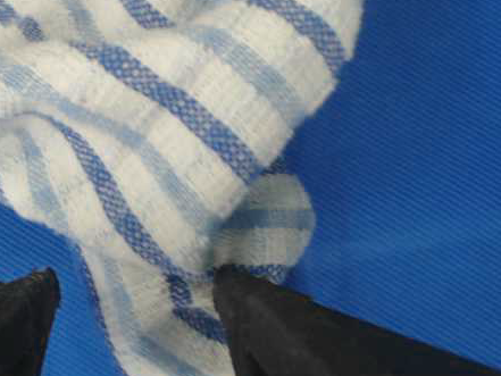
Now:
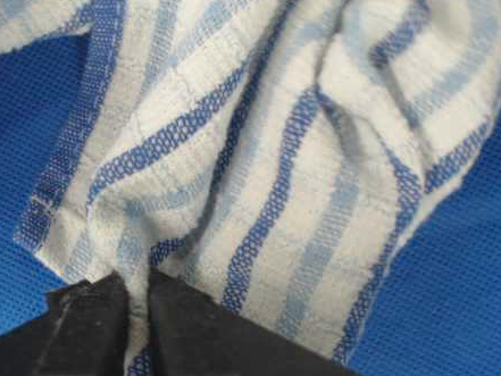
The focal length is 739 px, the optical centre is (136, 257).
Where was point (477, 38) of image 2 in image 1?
out of view
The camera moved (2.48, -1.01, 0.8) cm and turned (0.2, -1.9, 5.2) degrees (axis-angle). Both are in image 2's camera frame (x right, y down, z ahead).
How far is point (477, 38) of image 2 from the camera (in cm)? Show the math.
Match in image 1: out of view, so can't triangulate
Estimated depth ≈ 15.6 cm
